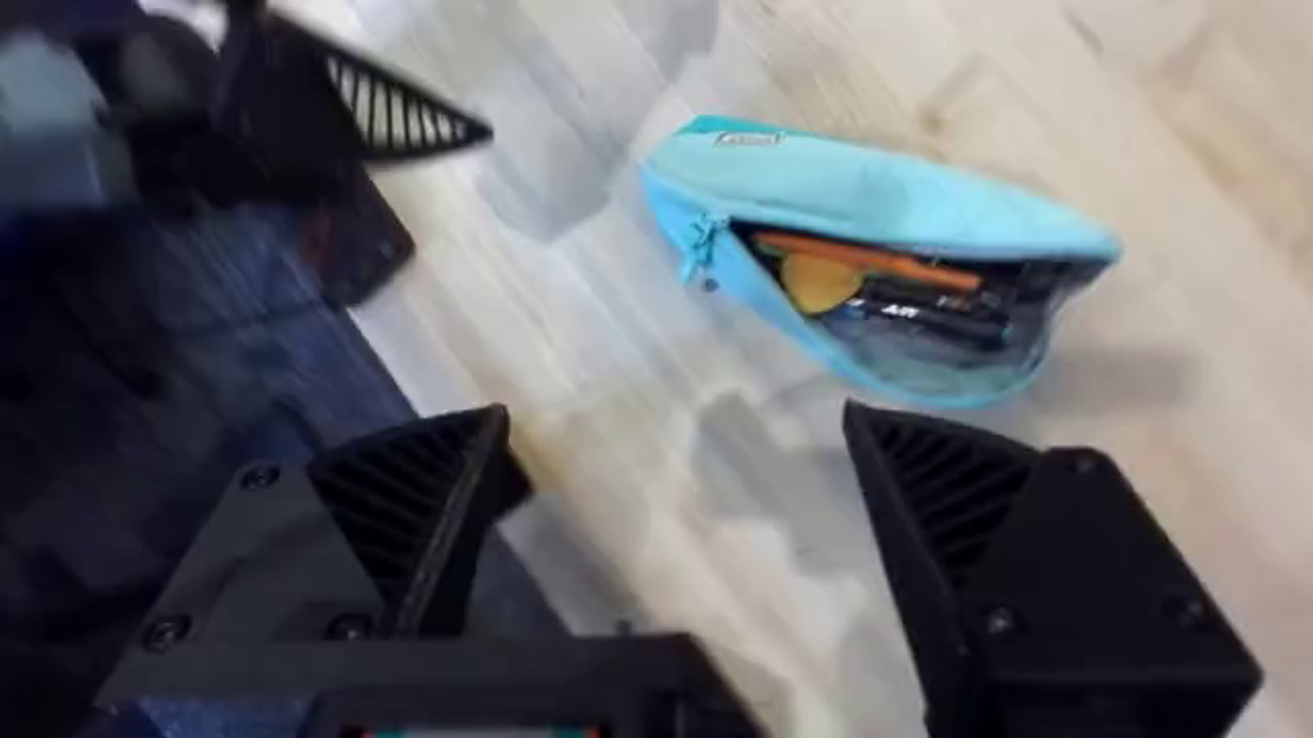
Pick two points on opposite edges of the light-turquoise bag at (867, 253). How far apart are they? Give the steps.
Actual span ≈ 11.0 cm
Endpoints: (833, 370), (897, 154)
Span in pixels = √((897 - 833)² + (370 - 154)²) = 225 px
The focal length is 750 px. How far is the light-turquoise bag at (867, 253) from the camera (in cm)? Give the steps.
Distance from the camera = focal length × actual span / span in pixels = 750 × 11.0 / 225 = 36.7 cm
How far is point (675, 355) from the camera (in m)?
0.457
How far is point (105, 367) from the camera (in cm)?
167.4
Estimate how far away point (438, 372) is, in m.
0.502
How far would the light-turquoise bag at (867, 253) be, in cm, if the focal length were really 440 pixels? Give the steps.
Distance from the camera = focal length × actual span / span in pixels = 440 × 11.0 / 225 = 21.5 cm
